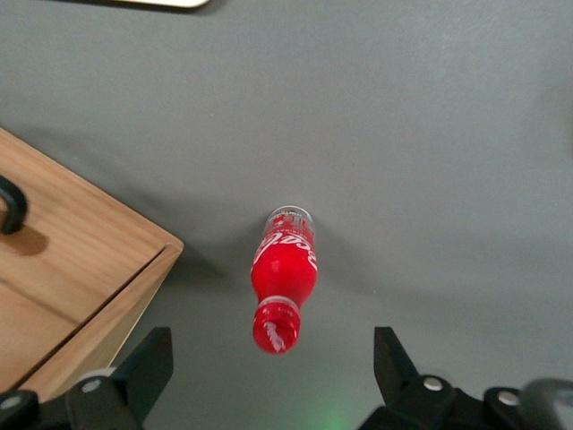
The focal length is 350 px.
What distance separates the point at <389, 172> from the bottle at pixel <285, 279>, in millimeters?

175 millimetres

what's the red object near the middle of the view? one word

bottle

depth from camera for the bottle at pixel <285, 279>
(in millimeters)

244 millimetres

Ranking the point at <412, 399> and the point at <21, 29> by distance from the camera, which comes out farther?

the point at <21, 29>

How far is the point at <389, 172> from me, looking through this camera, in millimeters?

353 millimetres

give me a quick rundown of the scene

A red bottle with white lettering is on a plain grey surface near the middle of the view. A wooden cabinet or box with a dark handle is at the left, and a bit of a white object shows at the top edge. The dark gripper fingers are visible at the bottom corners.

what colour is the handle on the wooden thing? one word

black

